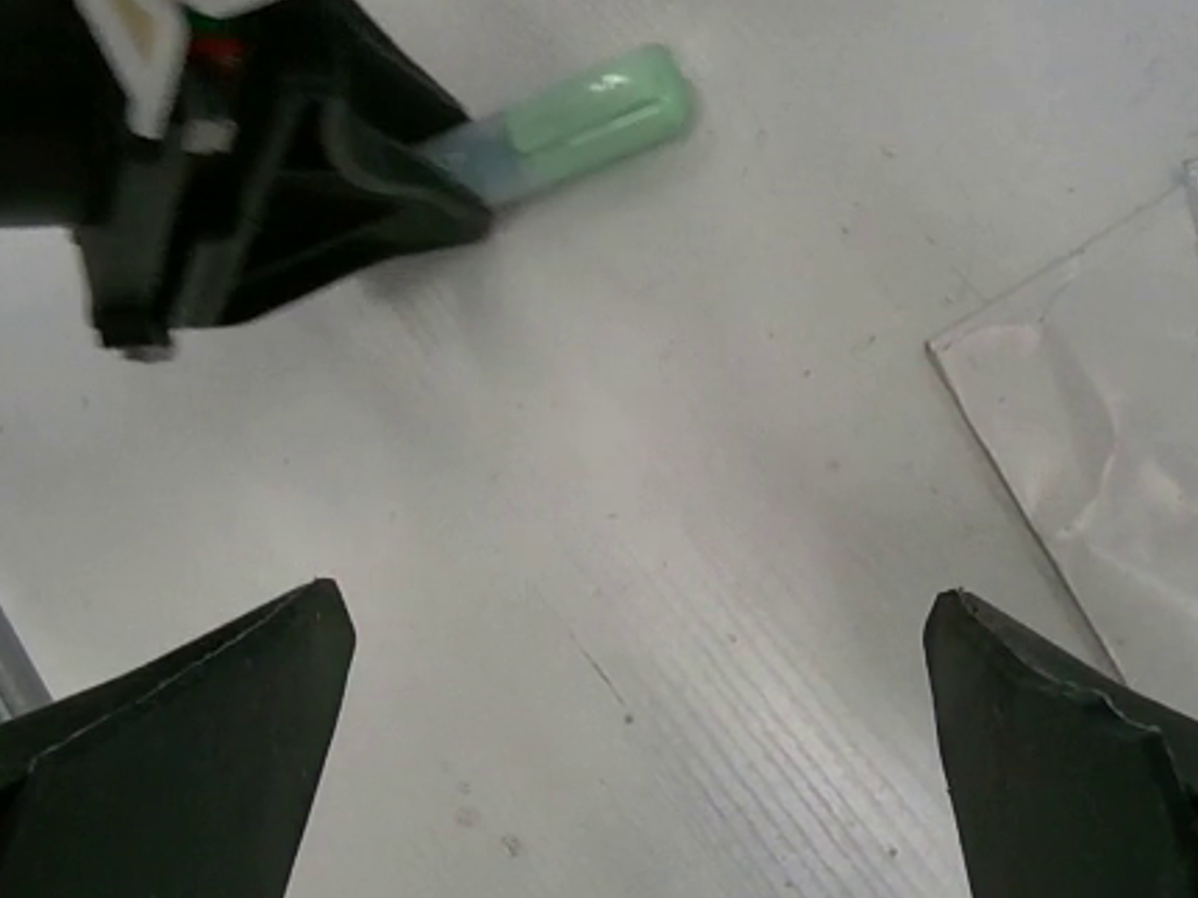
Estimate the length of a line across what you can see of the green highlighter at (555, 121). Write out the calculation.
True size ≈ 2.4 cm
Edges: (542, 92), (579, 176)
Size in pixels = √((579 − 542)² + (176 − 92)²) = 92 px
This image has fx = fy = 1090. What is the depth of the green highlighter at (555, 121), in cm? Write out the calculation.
Distance from the camera = focal length × true size / size in pixels = 1090 × 2.4 / 92 = 28.4 cm
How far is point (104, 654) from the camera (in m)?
0.341
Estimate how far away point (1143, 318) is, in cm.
24.0
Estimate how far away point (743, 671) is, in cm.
27.0
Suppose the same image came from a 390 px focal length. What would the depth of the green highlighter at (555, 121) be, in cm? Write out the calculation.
Distance from the camera = focal length × true size / size in pixels = 390 × 2.4 / 92 = 10.2 cm
